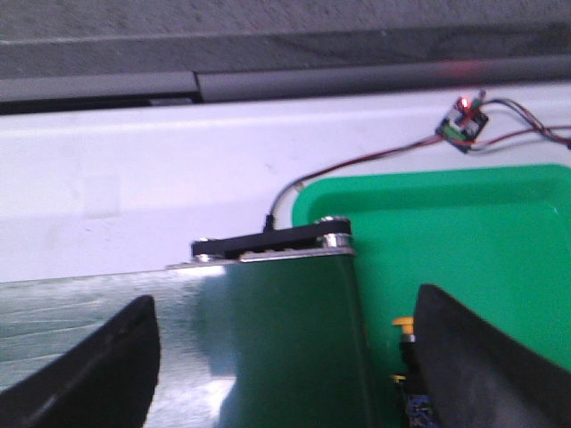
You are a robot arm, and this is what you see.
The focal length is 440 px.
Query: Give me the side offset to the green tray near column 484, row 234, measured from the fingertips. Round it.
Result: I'd say 17 cm to the right.
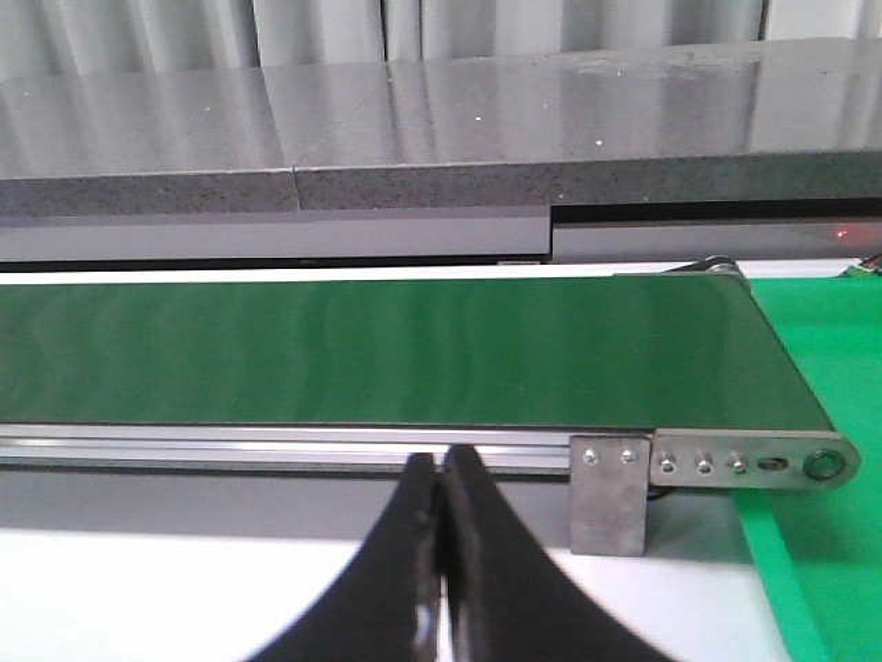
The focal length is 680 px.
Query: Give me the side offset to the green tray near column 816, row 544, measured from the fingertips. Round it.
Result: I'd say 17 cm to the right.
